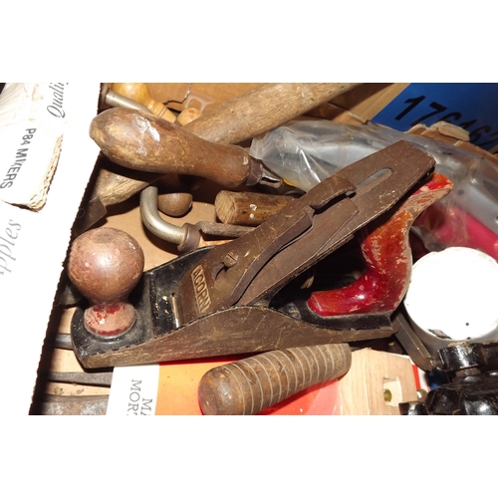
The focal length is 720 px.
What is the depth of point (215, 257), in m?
0.526
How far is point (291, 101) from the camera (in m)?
0.573
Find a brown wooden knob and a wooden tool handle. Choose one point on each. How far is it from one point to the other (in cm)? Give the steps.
Brown wooden knob: pixel (106, 277), depth ≈ 45.9 cm
Wooden tool handle: pixel (165, 147), depth ≈ 49.4 cm
Gap in the image plane ≈ 9.4 cm
Depth gap = 49.4 - 45.9 = 3.5 cm
Straight-line distance = sqrt(gap in the image plane^2 + depth gap^2) = sqrt(9.4^2 + 3.5^2) = 10.0 cm
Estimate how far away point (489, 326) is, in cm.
57.2
